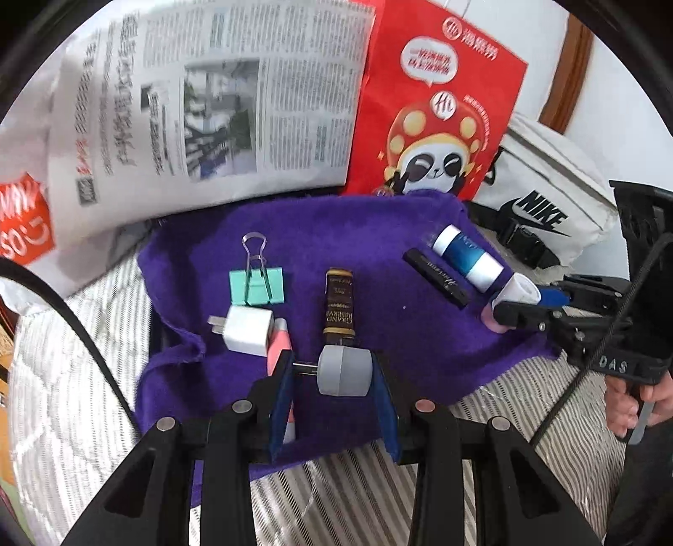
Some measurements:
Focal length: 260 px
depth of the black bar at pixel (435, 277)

23.2 centimeters

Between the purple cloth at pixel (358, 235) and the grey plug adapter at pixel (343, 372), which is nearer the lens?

the grey plug adapter

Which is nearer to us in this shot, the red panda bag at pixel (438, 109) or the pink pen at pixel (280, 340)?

the pink pen

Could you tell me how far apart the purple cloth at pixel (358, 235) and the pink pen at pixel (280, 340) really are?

14.4 centimeters

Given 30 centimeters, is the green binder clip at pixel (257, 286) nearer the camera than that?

yes

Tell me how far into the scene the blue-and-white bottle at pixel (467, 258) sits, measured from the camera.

23.4 centimeters

